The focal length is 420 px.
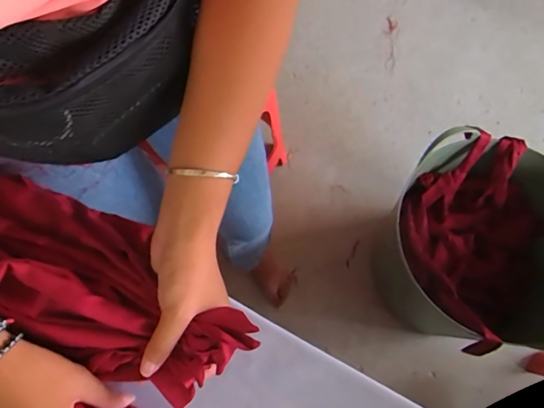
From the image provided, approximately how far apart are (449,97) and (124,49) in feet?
3.850

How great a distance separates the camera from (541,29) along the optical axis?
113.5 centimetres

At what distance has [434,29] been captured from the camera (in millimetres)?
1355

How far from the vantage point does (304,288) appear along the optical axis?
1.077m

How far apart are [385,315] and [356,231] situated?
23.1 cm

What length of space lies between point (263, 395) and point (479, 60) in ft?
4.037

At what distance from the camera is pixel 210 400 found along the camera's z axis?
38.7 centimetres

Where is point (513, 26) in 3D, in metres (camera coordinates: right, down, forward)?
(0.677, -0.498, 1.167)

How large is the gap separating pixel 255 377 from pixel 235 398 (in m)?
0.025

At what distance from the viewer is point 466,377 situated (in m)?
0.947

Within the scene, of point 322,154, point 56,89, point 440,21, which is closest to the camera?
point 56,89

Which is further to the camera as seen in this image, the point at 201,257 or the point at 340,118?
the point at 340,118

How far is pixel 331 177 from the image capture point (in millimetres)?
1181

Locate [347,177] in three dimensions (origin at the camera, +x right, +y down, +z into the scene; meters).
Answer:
(0.212, -0.075, 1.175)

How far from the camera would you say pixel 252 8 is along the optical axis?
29.3 cm

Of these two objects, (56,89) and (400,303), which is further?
(400,303)

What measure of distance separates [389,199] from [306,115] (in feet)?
1.131

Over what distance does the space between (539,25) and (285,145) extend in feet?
2.510

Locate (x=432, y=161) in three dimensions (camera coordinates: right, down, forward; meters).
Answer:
(0.345, -0.091, 0.894)

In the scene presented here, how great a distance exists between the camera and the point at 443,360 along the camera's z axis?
3.206 feet

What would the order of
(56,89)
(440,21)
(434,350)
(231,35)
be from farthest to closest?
(440,21) → (434,350) → (231,35) → (56,89)

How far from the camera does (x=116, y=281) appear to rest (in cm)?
35.4

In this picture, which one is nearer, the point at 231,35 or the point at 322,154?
the point at 231,35
